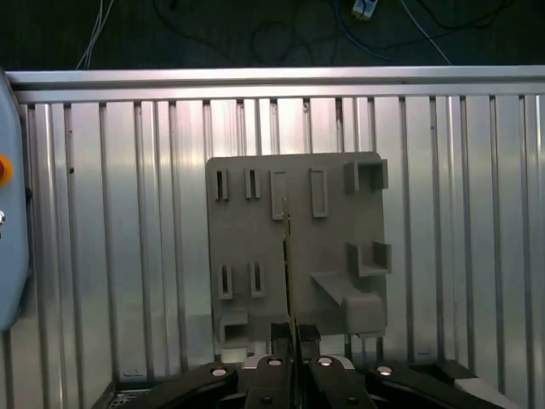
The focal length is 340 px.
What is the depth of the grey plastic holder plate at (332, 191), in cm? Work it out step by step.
Physical size ~ 20.1 cm
Edge pixels: (210, 253), (389, 245)
Size in pixels = sqrt((389 - 210)**2 + (253 - 245)**2) = 179 px
Distance = focal length * physical size / size in pixels = 340 * 20.1 / 179 = 38.2 cm
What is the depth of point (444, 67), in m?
0.416
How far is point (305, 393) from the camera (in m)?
0.114
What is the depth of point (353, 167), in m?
0.364
